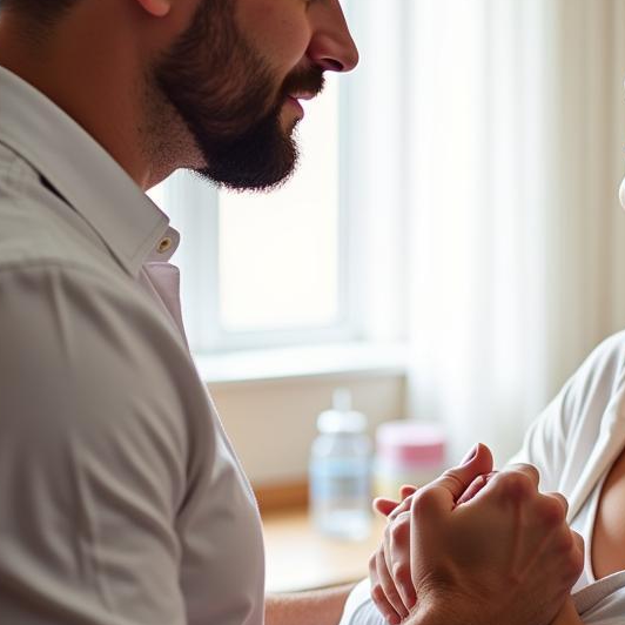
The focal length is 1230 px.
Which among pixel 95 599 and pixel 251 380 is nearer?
pixel 95 599

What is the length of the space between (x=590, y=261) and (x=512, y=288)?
0.22 meters

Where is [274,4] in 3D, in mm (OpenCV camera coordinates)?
(-34, -277, 1108)

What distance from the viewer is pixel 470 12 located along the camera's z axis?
9.51ft

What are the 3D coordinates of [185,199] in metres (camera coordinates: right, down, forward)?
(-0.30, -0.27, 2.97)

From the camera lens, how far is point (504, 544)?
1.17 m

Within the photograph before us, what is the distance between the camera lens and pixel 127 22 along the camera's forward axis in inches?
41.6

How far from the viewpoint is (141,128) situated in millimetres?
1093

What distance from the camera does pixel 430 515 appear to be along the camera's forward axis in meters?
1.21

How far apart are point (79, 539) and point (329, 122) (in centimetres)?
253

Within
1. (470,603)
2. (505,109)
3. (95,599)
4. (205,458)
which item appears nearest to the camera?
(95,599)

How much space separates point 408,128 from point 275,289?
55cm

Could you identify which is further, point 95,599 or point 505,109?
point 505,109

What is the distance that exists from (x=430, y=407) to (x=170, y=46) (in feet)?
7.00

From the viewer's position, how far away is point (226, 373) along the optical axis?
9.83ft

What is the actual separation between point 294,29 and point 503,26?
6.17 ft

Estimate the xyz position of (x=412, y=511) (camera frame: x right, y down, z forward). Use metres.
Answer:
(0.10, 0.20, 1.23)

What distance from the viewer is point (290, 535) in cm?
284

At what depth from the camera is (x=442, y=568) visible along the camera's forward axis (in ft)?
3.79

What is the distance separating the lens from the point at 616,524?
1.50 meters

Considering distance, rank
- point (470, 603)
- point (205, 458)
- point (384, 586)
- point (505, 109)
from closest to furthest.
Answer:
1. point (205, 458)
2. point (470, 603)
3. point (384, 586)
4. point (505, 109)

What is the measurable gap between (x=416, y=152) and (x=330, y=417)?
71cm

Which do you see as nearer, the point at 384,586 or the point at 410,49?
the point at 384,586
